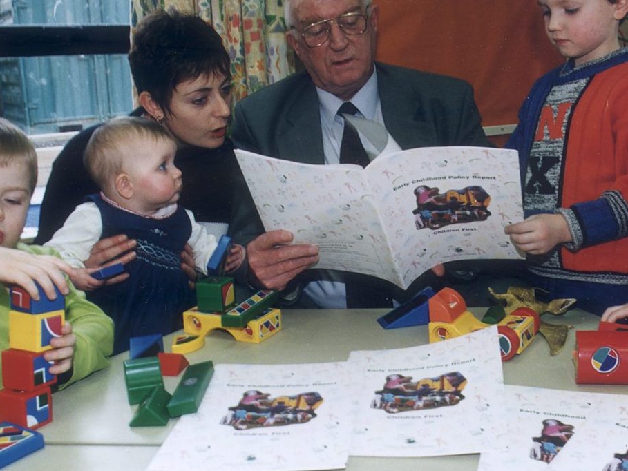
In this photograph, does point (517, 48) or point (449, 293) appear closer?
point (449, 293)

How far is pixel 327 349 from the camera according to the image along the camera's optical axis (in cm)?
108

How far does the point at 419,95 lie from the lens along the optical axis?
172cm

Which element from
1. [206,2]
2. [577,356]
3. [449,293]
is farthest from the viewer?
[206,2]

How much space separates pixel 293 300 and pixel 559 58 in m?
1.92

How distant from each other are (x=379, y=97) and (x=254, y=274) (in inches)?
25.5

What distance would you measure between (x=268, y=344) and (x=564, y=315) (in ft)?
1.65

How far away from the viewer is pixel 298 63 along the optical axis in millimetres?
2285

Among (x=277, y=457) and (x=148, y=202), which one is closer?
(x=277, y=457)

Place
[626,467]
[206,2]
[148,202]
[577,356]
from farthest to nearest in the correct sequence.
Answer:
[206,2]
[148,202]
[577,356]
[626,467]

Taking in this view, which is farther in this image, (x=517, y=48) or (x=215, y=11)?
(x=517, y=48)

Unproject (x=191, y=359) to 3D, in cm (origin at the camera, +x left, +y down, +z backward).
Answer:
(18, 19, -108)

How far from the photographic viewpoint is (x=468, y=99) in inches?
67.7

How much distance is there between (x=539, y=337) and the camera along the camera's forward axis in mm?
1079

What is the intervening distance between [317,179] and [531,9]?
211cm

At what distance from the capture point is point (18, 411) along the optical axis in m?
0.86

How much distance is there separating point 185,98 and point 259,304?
658mm

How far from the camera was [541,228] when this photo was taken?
115cm

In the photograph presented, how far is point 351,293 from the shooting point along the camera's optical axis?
64.7 inches

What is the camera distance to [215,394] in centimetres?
93

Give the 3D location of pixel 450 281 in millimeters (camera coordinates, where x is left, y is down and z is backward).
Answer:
(-308, 103, -1572)

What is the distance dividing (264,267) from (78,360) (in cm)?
40

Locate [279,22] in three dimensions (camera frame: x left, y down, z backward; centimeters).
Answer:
(11, -66, -219)
